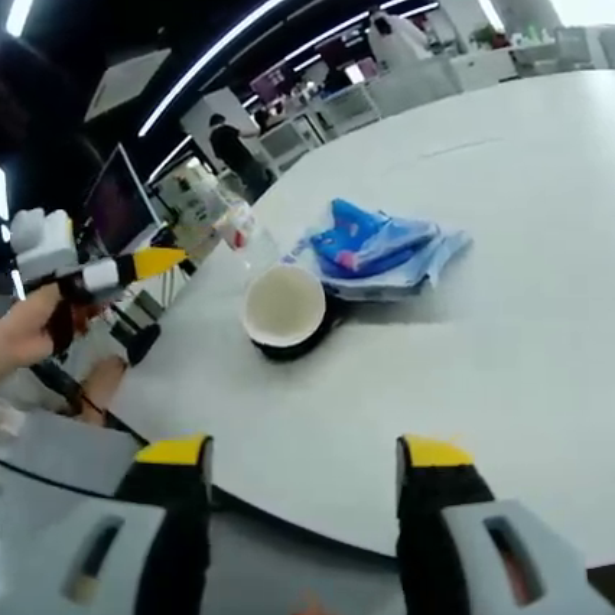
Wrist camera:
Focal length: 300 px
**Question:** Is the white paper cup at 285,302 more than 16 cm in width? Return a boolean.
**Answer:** False

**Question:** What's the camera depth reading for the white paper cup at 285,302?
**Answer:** The distance between the lens and the white paper cup at 285,302 is 27.7 cm.

